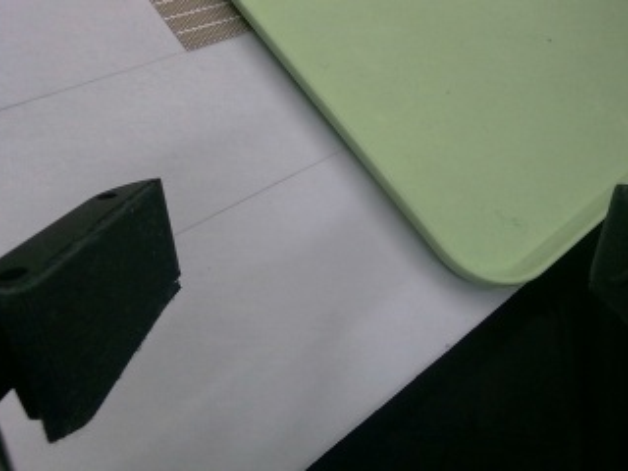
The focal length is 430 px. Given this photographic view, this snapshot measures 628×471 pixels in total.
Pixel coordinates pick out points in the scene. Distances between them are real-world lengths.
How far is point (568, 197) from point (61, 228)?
9.19 inches

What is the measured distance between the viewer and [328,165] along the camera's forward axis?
0.695ft

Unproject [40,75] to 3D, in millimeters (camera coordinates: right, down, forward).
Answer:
(-127, -75, 210)

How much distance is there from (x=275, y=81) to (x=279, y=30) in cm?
3.4

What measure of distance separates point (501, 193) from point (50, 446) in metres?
0.22

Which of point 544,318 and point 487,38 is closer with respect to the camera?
point 544,318

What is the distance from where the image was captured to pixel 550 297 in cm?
21.0

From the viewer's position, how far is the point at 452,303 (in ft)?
0.62

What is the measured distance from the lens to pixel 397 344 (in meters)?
0.18

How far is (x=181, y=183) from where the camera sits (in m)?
0.20

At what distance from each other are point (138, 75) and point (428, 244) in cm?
16.5

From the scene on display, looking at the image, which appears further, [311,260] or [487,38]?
[487,38]

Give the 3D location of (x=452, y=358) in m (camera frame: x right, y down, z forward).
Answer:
(0.063, 0.055, 0.187)

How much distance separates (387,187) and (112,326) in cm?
15.2

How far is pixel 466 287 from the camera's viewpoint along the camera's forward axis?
0.19m

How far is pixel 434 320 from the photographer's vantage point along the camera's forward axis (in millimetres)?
184

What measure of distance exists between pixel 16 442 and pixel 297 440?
9.1 cm

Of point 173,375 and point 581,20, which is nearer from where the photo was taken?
point 173,375

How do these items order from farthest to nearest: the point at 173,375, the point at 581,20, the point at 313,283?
the point at 581,20, the point at 313,283, the point at 173,375

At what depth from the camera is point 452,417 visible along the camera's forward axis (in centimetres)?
18.1

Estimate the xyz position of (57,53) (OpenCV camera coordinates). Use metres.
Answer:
(-0.123, -0.088, 0.216)

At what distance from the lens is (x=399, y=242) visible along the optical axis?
0.20 metres

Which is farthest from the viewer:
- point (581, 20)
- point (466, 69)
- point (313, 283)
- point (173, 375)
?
point (581, 20)
